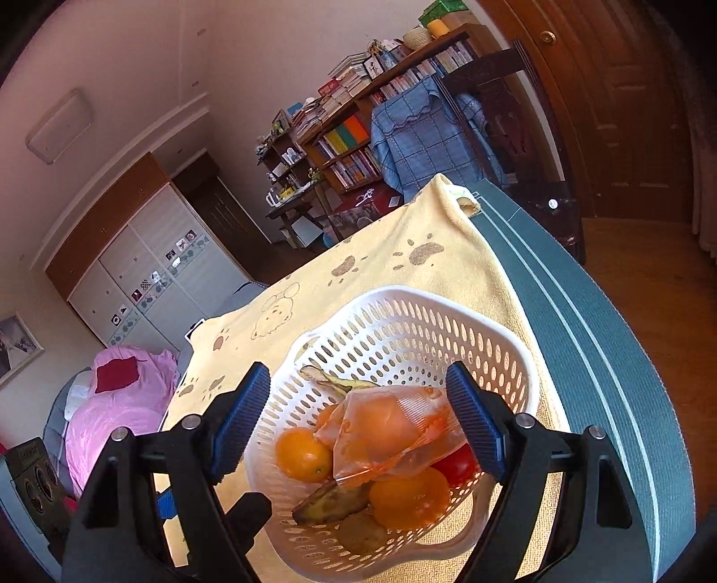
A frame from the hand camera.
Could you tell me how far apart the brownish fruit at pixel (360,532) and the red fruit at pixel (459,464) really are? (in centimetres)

Somewhere around 6.4 centimetres.

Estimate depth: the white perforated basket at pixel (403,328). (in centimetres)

The depth is 21.3 centimetres.

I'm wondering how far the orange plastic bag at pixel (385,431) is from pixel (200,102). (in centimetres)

About 449.6 centimetres.

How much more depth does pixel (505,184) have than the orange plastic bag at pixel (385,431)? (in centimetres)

87.9 centimetres, approximately.

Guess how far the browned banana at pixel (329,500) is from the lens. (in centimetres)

It's about 12.4 centimetres away.

